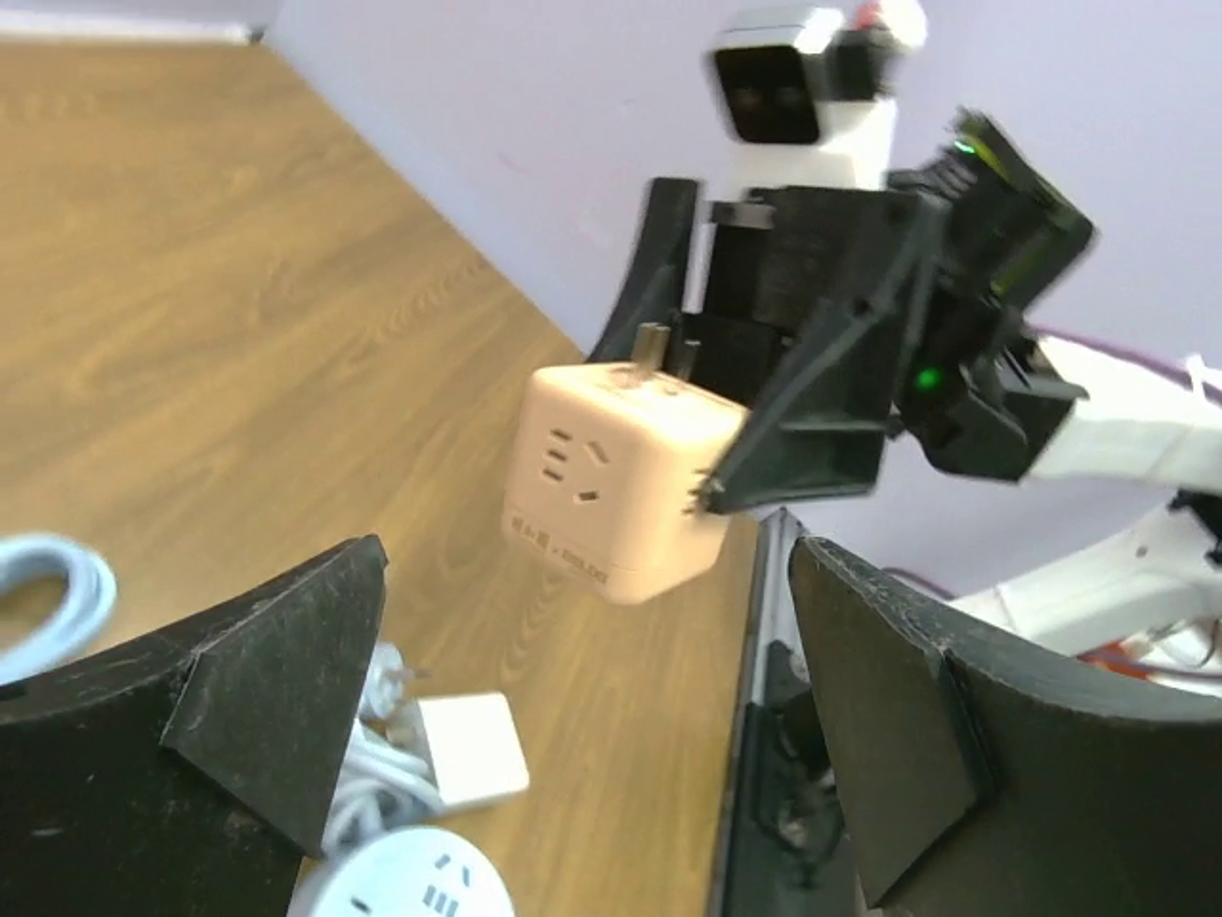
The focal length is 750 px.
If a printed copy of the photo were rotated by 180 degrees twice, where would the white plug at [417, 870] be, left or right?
left
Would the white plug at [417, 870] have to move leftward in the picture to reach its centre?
no
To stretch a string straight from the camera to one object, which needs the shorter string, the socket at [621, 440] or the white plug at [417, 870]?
the socket
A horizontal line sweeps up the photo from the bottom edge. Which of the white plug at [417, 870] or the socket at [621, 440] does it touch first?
the white plug
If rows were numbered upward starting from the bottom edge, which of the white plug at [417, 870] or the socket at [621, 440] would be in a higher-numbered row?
the socket
